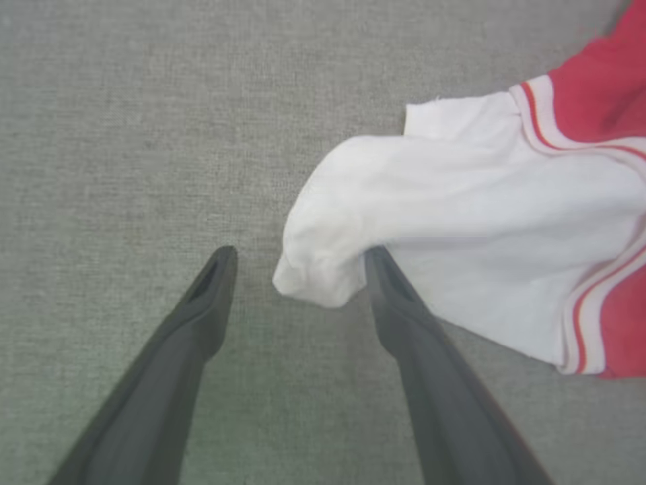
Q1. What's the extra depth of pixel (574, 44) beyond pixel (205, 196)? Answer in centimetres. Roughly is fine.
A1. 5

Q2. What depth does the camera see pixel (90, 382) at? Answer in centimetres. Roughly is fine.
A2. 11

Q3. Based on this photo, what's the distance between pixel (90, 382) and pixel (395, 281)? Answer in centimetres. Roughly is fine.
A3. 11

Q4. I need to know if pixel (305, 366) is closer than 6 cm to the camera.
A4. no

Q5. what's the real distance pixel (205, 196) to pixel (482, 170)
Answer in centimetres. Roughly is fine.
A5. 11

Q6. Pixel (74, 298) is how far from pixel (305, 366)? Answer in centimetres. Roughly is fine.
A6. 9

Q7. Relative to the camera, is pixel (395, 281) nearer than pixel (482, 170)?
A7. yes

